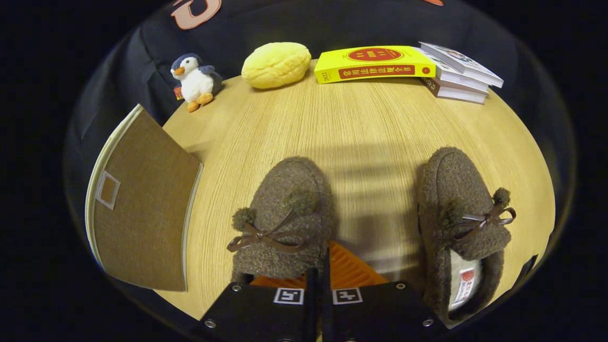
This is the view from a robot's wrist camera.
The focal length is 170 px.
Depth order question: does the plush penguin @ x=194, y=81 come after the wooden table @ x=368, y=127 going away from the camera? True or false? true
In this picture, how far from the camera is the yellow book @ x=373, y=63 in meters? about 0.267 meters
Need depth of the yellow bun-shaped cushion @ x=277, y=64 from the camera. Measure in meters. about 0.304 meters
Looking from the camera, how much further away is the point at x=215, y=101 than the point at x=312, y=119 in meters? about 0.159 meters
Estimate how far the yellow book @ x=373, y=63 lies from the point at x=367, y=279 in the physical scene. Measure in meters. about 0.385 meters
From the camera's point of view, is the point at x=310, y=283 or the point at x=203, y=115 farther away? the point at x=203, y=115
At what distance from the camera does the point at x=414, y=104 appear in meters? about 0.247 meters
